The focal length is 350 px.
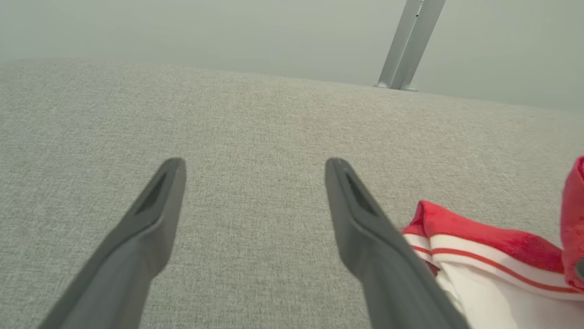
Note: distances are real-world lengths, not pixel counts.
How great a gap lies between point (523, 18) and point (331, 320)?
80.7 cm

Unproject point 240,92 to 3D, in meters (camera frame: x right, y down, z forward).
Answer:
(-0.055, -0.077, 0.371)

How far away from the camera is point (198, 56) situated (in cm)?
71.3

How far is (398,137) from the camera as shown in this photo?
0.345 m

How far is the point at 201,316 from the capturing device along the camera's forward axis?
0.178m

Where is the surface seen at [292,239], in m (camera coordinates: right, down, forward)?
(0.000, 0.047, 0.225)

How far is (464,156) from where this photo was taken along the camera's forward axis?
33.8 centimetres

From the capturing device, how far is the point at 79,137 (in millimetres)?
264

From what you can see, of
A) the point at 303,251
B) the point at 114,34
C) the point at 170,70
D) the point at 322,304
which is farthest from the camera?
the point at 114,34

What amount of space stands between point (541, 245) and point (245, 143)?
209 millimetres

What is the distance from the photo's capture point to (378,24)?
2.380ft

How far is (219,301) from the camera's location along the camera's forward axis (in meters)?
0.185

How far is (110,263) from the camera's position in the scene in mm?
66

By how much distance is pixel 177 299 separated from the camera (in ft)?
0.596

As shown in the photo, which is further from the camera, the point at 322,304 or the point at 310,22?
the point at 310,22

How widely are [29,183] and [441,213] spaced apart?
0.273m

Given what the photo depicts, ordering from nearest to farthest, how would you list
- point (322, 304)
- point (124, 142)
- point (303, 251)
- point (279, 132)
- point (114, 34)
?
point (322, 304)
point (303, 251)
point (124, 142)
point (279, 132)
point (114, 34)

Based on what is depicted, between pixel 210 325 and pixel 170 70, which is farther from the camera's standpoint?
pixel 170 70

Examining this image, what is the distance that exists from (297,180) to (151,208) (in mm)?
191

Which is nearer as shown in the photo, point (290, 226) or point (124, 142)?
point (290, 226)

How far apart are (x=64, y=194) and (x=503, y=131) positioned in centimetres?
42.1

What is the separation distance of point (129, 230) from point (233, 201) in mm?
165

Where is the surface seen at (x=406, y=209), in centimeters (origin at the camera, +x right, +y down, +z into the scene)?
(8.1, 3.2, 26.5)
